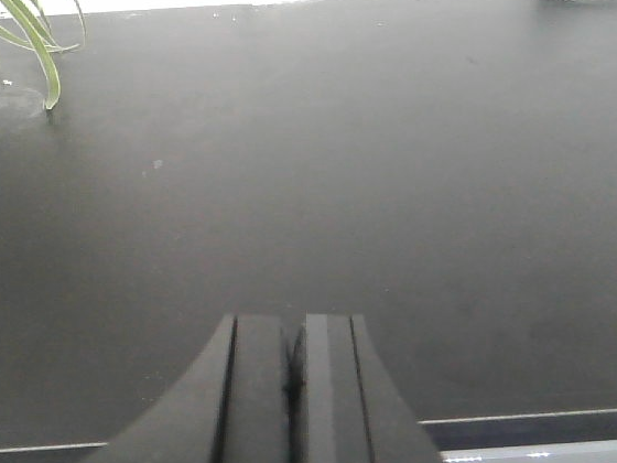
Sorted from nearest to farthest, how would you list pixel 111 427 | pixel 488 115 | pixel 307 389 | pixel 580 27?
pixel 307 389 → pixel 111 427 → pixel 488 115 → pixel 580 27

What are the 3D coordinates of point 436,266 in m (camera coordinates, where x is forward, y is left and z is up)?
(0.324, -0.076, -0.020)

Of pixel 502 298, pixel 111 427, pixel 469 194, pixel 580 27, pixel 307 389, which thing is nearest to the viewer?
pixel 307 389

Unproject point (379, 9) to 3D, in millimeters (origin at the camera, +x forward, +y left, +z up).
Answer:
(796, -104, 326)

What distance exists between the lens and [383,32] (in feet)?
2.265

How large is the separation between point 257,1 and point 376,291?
72.6 cm

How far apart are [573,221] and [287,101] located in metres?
0.285

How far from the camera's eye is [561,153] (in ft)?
1.381

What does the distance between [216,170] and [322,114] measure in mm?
127

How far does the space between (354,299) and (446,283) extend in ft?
0.177

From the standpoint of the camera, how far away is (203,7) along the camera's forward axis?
0.876 meters

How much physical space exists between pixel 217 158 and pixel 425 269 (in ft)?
0.677

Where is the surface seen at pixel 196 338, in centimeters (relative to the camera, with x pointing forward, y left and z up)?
(28.6, 5.9, -5.6)

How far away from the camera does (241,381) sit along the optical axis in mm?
94

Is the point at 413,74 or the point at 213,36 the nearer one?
the point at 413,74

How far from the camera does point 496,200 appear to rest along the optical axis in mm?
377

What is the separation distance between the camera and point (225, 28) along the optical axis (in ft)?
2.459

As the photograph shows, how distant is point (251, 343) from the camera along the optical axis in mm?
103

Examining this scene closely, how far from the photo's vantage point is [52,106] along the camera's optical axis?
545 mm

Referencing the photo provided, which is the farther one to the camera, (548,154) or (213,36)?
(213,36)

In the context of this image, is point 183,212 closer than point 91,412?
No

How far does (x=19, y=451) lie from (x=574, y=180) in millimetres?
374

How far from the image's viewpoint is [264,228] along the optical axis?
1.191 feet
